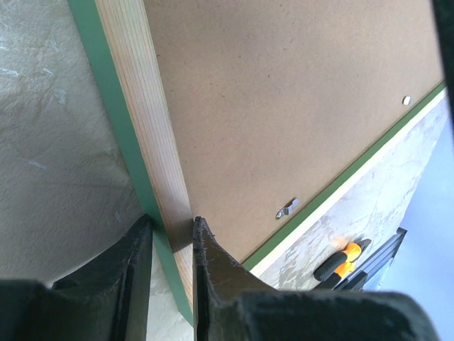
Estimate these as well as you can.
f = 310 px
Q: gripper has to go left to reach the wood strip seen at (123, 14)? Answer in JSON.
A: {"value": true}
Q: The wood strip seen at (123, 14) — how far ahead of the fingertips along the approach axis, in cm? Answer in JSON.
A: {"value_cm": 2.2}
